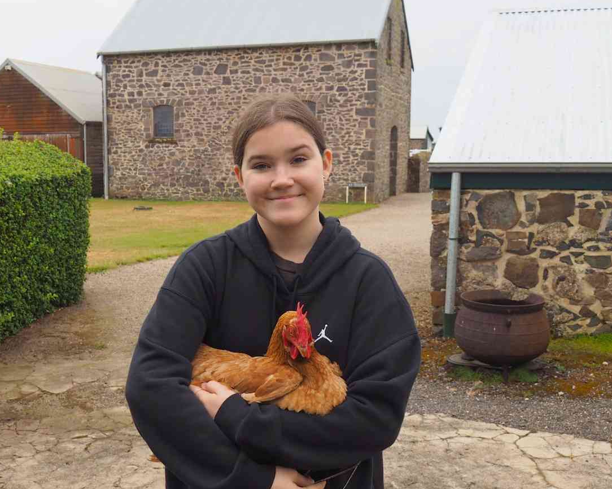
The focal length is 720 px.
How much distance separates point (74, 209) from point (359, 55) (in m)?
14.2

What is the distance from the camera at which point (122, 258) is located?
12.7m

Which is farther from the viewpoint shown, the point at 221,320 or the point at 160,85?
the point at 160,85

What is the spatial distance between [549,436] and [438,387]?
1.28 metres

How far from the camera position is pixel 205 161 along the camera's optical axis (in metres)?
23.4

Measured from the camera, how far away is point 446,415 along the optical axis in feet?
19.0

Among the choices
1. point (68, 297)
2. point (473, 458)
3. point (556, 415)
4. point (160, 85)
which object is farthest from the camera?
point (160, 85)

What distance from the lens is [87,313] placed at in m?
8.98

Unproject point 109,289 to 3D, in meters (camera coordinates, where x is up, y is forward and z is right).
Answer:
(-0.65, 10.42, -2.89)

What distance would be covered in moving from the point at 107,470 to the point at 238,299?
10.4 ft

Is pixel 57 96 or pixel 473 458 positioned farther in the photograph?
pixel 57 96

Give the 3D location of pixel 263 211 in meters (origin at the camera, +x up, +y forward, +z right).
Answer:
(0.09, 1.94, -0.11)

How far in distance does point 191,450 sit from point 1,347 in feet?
21.2

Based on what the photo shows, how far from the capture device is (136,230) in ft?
54.8

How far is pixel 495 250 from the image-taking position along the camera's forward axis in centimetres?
777

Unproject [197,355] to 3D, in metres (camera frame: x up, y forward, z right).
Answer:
(-0.29, 1.86, -0.28)

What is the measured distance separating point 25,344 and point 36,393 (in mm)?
1612

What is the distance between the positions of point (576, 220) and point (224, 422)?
6.67 metres

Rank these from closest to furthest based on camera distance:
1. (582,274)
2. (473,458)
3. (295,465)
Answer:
(295,465) → (473,458) → (582,274)

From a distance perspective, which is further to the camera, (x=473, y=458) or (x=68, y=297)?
(x=68, y=297)

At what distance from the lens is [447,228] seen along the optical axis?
7887mm

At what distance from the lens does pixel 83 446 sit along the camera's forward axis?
16.4 ft

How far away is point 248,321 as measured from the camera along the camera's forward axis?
192 cm
